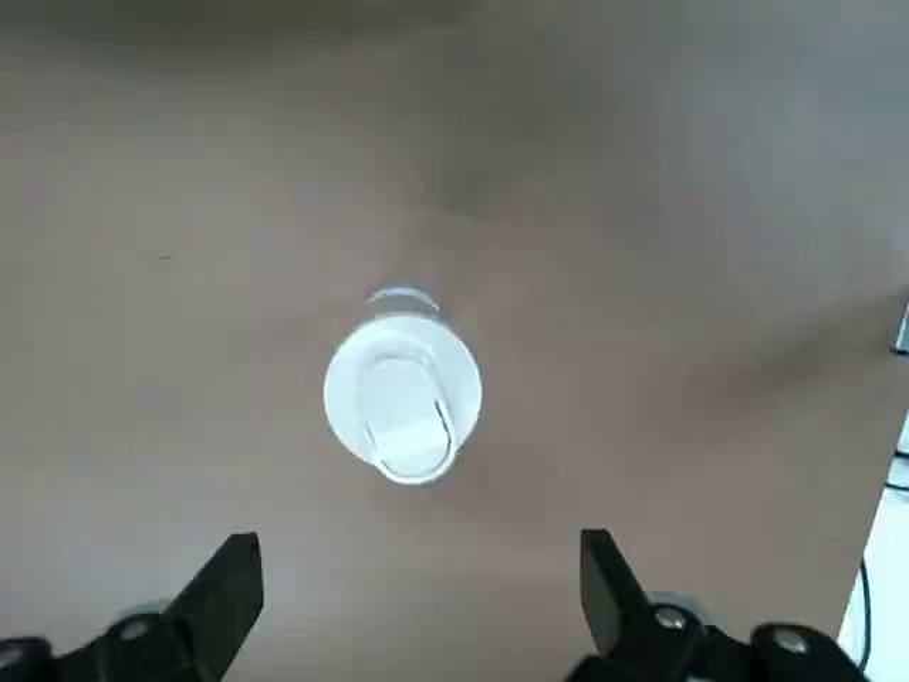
Relative to the gripper's current aim, how far over and up or down is the white cap at pixel (402, 380) (cm)? Roughly is fine. Digits only. Positive means right and down.
(-1, -4)

Give the along-axis distance from the fingertip plane to the white cap at pixel (402, 380). (Unit: cm) Roughly is fine. Digits only.
2

